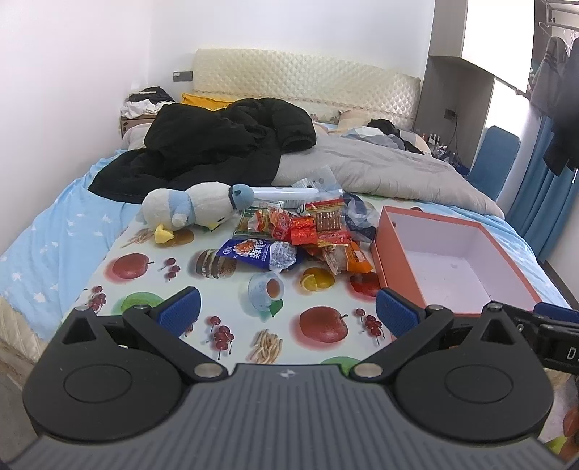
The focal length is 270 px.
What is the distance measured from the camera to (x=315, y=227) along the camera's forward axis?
0.605m

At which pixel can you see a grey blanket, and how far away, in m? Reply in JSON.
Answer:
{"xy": [380, 170], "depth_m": 0.958}

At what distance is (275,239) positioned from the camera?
1.943 feet

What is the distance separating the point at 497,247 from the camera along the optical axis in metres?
0.506

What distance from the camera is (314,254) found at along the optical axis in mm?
558

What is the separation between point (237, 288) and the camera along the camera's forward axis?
1.613 feet

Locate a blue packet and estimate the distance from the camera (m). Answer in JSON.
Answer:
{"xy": [258, 253], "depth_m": 0.543}

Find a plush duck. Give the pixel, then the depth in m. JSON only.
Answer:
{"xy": [195, 211], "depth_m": 0.580}

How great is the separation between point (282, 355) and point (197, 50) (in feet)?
7.095

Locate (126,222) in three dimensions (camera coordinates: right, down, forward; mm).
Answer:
(-420, -12, 609)

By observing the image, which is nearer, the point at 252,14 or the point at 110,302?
the point at 110,302

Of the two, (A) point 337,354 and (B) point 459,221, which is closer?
(A) point 337,354

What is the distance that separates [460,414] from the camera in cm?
3.8

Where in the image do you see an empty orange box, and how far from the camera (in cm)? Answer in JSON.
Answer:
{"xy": [406, 268], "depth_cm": 42.2}

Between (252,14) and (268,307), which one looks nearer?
(268,307)

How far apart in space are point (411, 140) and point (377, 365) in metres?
1.880

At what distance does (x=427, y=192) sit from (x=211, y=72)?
1.752 m

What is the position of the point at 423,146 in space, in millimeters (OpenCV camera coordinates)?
(903, -547, 1621)

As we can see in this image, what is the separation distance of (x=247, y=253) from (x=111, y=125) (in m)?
1.678

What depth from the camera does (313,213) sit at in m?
0.628

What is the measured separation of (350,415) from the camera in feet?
0.145

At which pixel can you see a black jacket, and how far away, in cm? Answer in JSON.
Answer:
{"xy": [217, 148], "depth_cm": 77.8}

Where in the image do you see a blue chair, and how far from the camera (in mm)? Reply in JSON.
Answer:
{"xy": [496, 154], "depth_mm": 1438}
